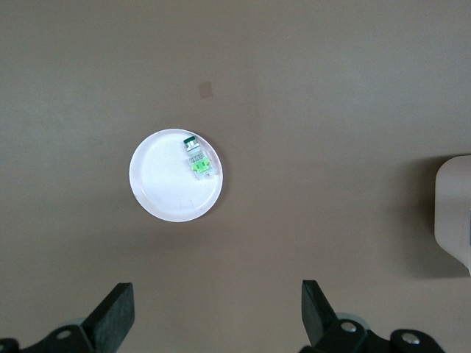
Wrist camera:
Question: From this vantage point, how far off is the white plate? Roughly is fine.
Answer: 0.58 m

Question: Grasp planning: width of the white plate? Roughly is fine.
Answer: 0.18 m

